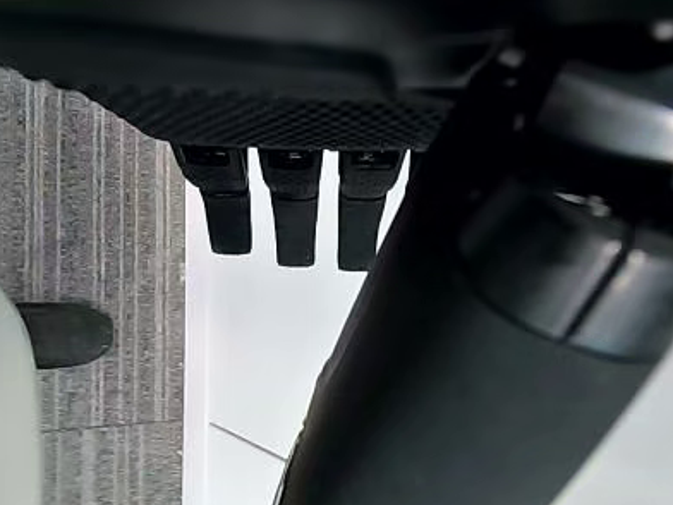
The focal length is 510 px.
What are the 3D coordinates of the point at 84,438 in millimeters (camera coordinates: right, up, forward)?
(-279, -206, 544)

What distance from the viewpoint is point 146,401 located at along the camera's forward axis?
583 mm

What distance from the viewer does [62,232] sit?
0.566 metres

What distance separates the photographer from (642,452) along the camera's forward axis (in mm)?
148

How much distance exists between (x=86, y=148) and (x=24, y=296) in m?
0.179

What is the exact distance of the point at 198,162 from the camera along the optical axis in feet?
0.389

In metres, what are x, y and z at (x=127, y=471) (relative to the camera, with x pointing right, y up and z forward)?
(-0.240, -0.251, 0.561)

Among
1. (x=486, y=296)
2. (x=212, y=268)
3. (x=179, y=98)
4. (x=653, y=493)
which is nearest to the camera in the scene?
(x=486, y=296)

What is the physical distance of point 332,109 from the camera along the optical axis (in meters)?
0.073

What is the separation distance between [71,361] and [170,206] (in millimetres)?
214

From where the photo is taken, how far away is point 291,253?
158 mm

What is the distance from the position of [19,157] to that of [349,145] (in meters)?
0.590

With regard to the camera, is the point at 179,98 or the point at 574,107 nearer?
the point at 574,107

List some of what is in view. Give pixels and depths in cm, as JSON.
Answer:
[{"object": "carpet", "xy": [16, 208], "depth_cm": 54.6}]

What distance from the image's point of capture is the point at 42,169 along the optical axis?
56.5cm

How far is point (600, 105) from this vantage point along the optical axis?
0.158ft

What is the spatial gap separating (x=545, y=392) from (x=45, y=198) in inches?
24.32

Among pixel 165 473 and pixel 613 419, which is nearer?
pixel 613 419
